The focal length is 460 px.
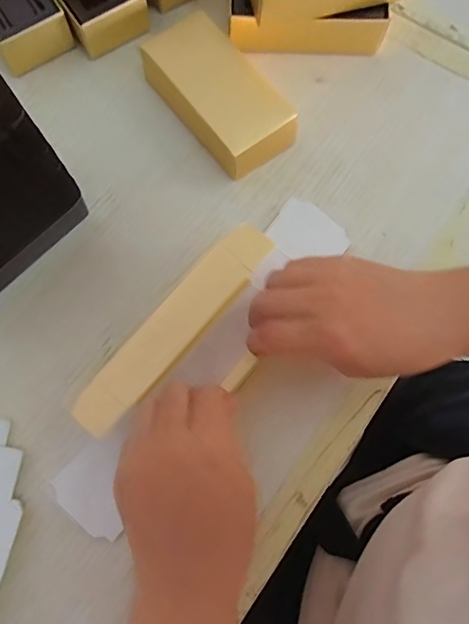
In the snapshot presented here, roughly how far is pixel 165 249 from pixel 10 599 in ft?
0.761

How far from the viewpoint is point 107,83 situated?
354 millimetres

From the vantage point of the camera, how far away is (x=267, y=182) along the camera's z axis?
33.2cm

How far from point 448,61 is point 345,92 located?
8.4 cm

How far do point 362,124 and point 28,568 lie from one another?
369 mm

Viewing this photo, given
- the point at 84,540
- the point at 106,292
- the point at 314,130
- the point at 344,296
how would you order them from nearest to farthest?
the point at 344,296 → the point at 84,540 → the point at 106,292 → the point at 314,130

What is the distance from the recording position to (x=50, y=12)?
0.339 m

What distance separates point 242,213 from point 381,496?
259mm

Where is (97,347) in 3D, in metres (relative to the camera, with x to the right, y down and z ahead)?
(-0.091, 0.023, 0.298)

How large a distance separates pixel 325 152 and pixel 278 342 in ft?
0.545

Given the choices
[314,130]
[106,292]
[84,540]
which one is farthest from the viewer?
[314,130]

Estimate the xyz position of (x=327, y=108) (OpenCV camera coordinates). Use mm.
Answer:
(69, -153, 350)

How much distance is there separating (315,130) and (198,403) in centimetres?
22.5

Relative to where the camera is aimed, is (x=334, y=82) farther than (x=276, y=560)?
Yes

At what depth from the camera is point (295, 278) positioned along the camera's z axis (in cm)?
25.9

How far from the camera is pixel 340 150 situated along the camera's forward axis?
340 millimetres

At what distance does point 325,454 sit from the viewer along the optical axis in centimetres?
28.4

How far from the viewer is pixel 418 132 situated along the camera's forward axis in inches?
13.66

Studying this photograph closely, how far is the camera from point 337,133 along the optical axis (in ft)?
1.131

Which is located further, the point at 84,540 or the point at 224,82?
the point at 224,82

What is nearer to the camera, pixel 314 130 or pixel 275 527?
pixel 275 527

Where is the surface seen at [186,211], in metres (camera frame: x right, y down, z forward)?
(-0.034, -0.071, 0.325)

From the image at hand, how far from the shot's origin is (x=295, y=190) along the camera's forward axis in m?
0.331
